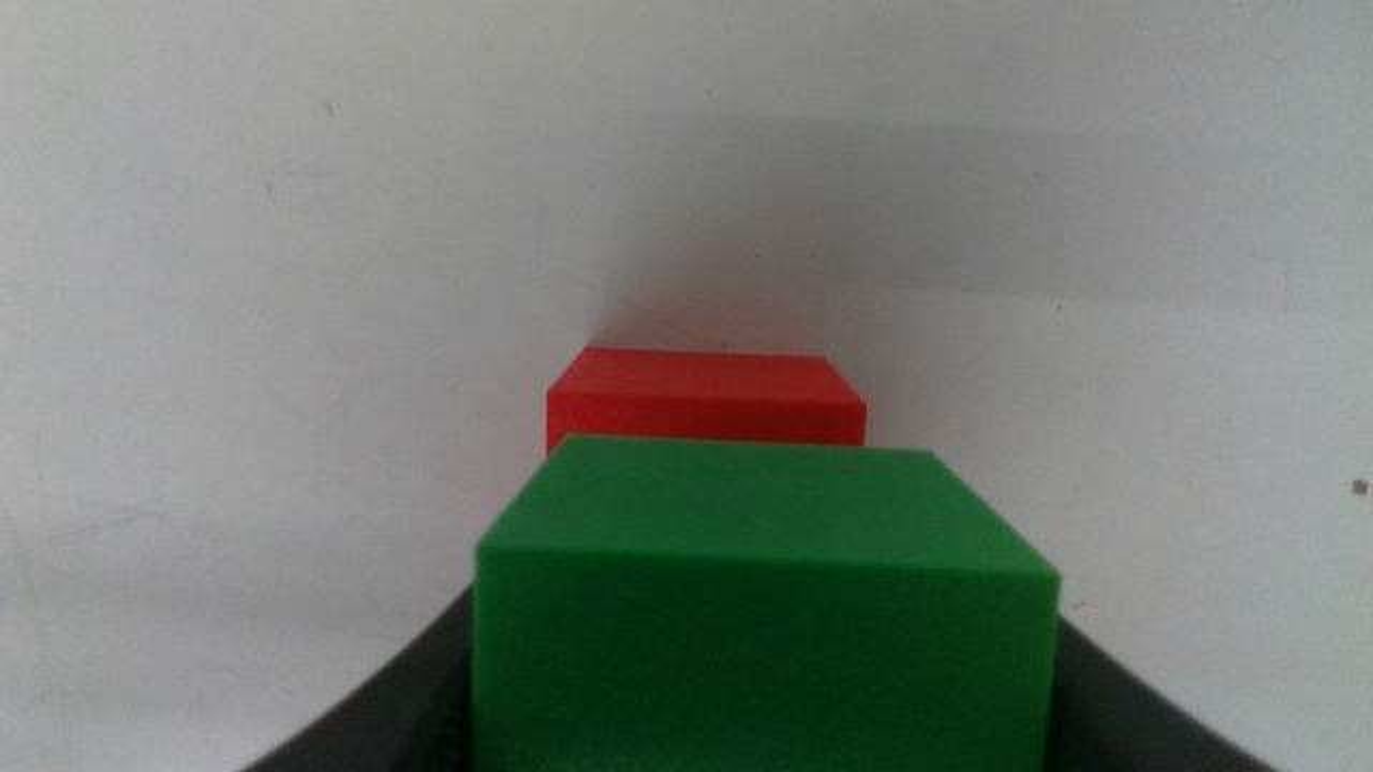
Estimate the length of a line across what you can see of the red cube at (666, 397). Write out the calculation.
Real size ≈ 5.1 cm
Opposite edges: (547, 400), (855, 393)
Size in pixels = √((855 − 547)² + (400 − 393)²) = 308 px
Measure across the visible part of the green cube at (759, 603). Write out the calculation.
Real size ≈ 5.2 cm
Opposite edges: (477, 603), (1056, 603)
Size in pixels = 1056 − 477 = 579 px
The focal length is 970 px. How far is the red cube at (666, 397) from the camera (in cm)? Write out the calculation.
Distance from the camera = focal length × real size / size in pixels = 970 × 5.1 / 308 = 16.1 cm
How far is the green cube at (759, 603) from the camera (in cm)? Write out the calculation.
Distance from the camera = focal length × real size / size in pixels = 970 × 5.2 / 579 = 8.7 cm
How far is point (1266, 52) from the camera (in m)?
0.181
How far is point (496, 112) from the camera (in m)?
0.184
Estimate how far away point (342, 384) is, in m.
0.193
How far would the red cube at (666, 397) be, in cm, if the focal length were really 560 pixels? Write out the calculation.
Distance from the camera = focal length × real size / size in pixels = 560 × 5.1 / 308 = 9.3 cm
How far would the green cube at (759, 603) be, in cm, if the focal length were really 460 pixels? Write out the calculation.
Distance from the camera = focal length × real size / size in pixels = 460 × 5.2 / 579 = 4.1 cm
